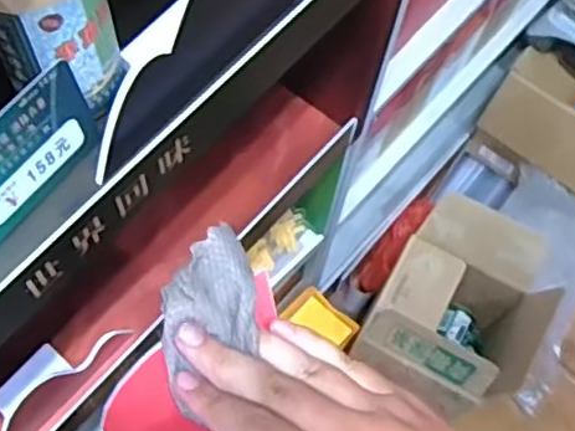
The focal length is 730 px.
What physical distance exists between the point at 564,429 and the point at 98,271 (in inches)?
44.25

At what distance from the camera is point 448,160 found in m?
1.716

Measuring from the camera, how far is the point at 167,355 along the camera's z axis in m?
0.350

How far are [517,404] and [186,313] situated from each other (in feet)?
4.313

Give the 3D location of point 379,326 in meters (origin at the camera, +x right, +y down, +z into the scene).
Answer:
(0.148, 0.181, 1.218)

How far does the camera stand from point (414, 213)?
61.12 inches

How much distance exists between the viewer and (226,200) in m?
0.861

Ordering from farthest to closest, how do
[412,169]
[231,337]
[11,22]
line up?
[412,169] → [11,22] → [231,337]

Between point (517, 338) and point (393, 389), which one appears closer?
point (393, 389)

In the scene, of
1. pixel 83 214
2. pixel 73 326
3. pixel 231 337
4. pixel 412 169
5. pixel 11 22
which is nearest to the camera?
pixel 231 337

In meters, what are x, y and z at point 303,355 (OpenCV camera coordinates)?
(0.008, 0.068, 0.357)

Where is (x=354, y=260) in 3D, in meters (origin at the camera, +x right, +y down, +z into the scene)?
(0.138, 0.094, 1.560)

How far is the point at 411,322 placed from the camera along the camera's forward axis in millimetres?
1166

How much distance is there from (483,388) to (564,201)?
59.3cm

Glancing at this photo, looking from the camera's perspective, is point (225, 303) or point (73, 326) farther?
point (73, 326)

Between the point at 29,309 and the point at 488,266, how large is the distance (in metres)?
0.994

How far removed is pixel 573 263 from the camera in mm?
1608

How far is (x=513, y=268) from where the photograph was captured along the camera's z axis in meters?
1.291

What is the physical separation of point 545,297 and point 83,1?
1005 mm

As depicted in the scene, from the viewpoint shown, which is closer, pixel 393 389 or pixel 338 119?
pixel 393 389

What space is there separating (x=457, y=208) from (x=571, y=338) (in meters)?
0.517

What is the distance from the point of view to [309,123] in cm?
88.6

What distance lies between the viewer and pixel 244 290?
1.140 feet
